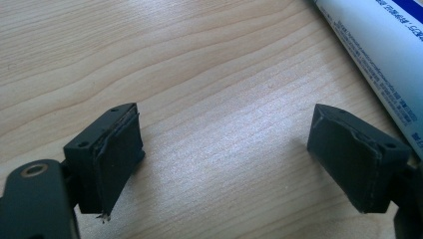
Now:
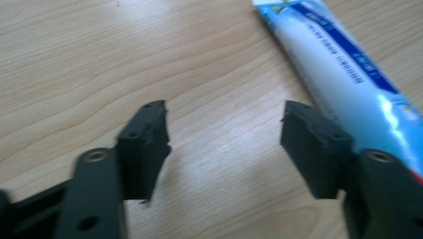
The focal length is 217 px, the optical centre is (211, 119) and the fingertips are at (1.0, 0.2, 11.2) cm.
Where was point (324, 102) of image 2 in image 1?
[385, 85]
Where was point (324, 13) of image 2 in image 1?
out of view
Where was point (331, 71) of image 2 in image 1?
[400, 45]
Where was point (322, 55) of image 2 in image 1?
[387, 25]
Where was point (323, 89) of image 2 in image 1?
[385, 68]
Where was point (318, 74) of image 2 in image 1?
[379, 50]
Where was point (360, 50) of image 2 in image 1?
out of view
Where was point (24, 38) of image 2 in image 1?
[23, 2]
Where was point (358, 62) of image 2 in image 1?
out of view
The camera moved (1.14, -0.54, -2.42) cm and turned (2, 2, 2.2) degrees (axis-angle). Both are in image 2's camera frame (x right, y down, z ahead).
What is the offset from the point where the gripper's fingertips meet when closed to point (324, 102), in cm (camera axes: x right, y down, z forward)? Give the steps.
Same point in image 1: (385, 85)
Lens distortion: small
Without the rotation = (385, 85) rotated by (-2, -2, -2.2) degrees = (371, 87)
Parallax in x = 371 - 324 = 47 px
Pixels from centre = 371 - 211 = 160 px
Depth = (focal length * move right - pixels from centre * move ahead) / parallax = (217 * 1.14 - 160 * (-2.42)) / 47 = (247.38 - (-387.2)) / 47 = 634.58 / 47 = 13.5 cm
Right of the camera = (x - centre x) * depth / focal length = (324 - 211) * 13.5 / 217 = 7.0 cm
Down from the camera = (y - centre y) * depth / focal length = (102 - 119) * 13.5 / 217 = -1.1 cm
From the fingertips = (right, down, depth) - fingertips = (7.0, -1.1, 13.5) - (1.0, 0.2, 11.2) = (6.0, -1.3, 2.3) cm
Between the fingers? no
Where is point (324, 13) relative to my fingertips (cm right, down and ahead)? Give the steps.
Same point in image 1: out of view, so can't triangulate
Estimated depth: about 16.1 cm
Right of the camera: about 8.5 cm
Down from the camera: about -8.0 cm
From the fingertips = (right, down, depth) - fingertips = (8.5, -8.0, 16.1) - (1.0, 0.2, 11.2) = (7.5, -8.2, 4.9) cm
Between the fingers? no
